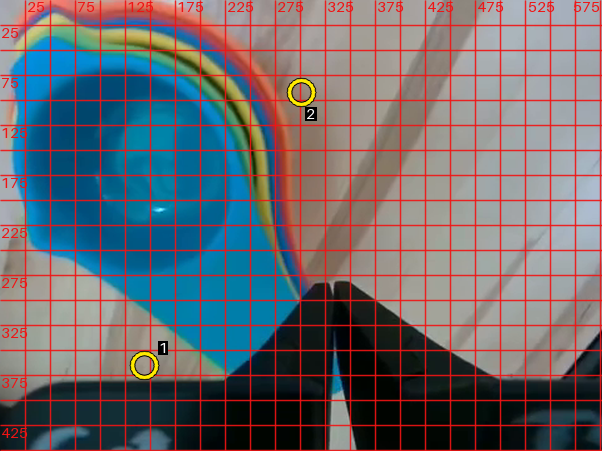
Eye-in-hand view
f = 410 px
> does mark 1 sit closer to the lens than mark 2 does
No
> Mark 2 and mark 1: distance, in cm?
14.8 cm
